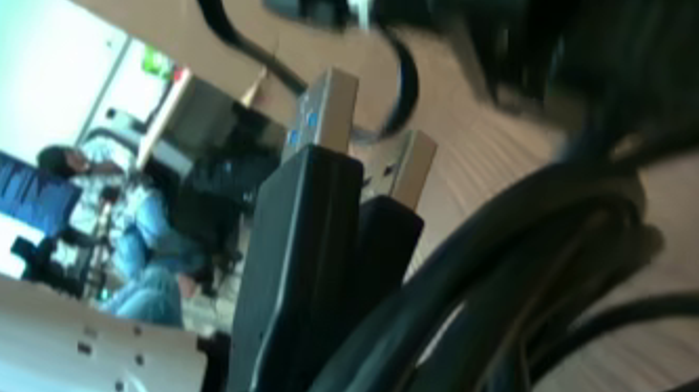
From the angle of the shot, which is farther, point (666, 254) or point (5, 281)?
point (666, 254)

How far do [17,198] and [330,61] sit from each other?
2220mm

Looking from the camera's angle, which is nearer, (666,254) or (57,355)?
(57,355)

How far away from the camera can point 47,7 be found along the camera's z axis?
11.134ft

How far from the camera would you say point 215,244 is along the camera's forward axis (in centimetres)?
341.1

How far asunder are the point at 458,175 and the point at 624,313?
0.236 metres

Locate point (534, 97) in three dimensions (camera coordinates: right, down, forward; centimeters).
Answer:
(3.6, -1.9, 13.6)

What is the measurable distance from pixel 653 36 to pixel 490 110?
1.596 ft

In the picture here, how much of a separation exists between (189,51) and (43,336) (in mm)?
593

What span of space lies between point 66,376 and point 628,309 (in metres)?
0.296

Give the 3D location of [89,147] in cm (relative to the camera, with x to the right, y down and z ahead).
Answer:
(-137.6, -25.4, 353.4)

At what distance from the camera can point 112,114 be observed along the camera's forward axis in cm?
355.3

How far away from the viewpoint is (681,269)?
353 millimetres

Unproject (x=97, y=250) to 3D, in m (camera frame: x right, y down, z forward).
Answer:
(-1.072, 0.232, 2.824)

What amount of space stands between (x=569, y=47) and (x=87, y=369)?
30.3 cm

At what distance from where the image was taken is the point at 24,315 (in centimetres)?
33.4

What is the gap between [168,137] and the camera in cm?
343.0

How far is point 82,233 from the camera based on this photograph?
277.7cm

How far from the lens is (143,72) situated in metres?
3.540

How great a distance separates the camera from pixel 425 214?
23.66 inches
